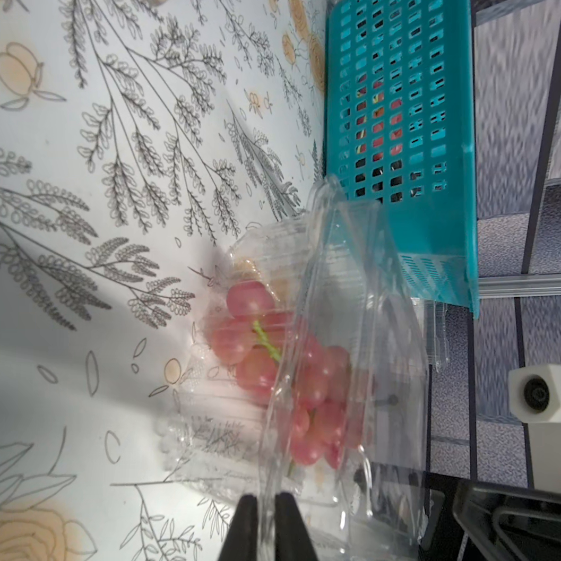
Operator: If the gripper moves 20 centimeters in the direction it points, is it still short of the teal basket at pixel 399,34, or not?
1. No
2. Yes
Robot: 2
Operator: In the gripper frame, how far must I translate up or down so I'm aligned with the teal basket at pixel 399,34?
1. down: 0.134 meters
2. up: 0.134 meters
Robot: 2
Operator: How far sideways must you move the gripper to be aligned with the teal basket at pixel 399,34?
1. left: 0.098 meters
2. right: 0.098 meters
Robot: 2
